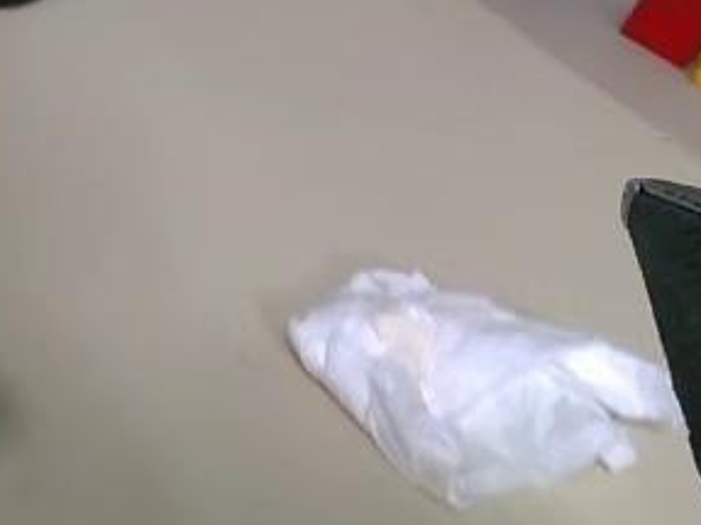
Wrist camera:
In this picture, how far from the camera is pixel (x=382, y=394)? Tell me briefly.
Answer:
Along the camera's viewing axis, pixel (x=382, y=394) is 10.0 inches out.
How far apart, point to point, are pixel (x=313, y=518) and pixel (x=448, y=391)? Use a full sentence.
Answer:
Measured in 3D, the distance from pixel (x=313, y=518) to pixel (x=448, y=391) is 2.0 inches.
camera to pixel (x=362, y=445) distance pls
Tell me briefly.
Answer:
The depth at pixel (x=362, y=445) is 9.9 inches.
